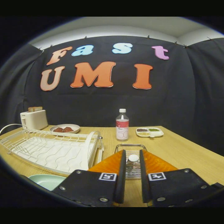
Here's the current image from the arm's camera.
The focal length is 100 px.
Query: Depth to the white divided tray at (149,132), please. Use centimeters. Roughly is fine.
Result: 55 cm
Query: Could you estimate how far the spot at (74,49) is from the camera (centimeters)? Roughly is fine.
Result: 70 cm
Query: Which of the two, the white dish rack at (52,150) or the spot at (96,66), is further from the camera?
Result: the spot at (96,66)
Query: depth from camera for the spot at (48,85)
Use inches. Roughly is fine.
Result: 29 in
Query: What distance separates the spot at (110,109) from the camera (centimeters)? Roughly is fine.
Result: 74 cm
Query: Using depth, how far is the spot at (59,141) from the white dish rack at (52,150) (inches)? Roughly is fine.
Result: 4 in
